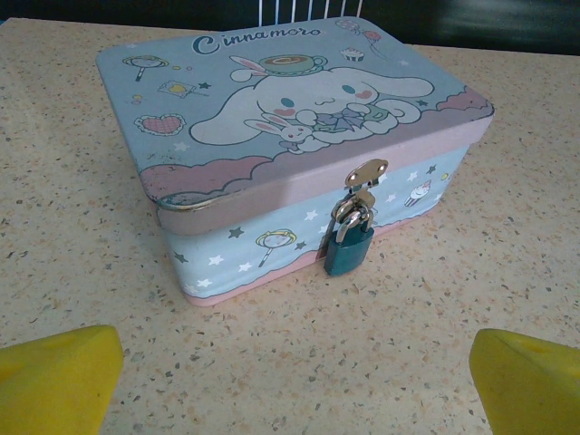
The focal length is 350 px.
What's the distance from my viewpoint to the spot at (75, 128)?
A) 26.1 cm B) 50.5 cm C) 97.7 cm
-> A
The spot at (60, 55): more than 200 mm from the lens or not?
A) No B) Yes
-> B
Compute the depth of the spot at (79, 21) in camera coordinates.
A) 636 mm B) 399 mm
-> B
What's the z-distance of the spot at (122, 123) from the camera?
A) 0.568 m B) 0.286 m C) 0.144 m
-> C
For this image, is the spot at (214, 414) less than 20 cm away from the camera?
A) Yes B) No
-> A
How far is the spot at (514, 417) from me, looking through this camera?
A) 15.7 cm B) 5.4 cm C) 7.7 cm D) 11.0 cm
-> C
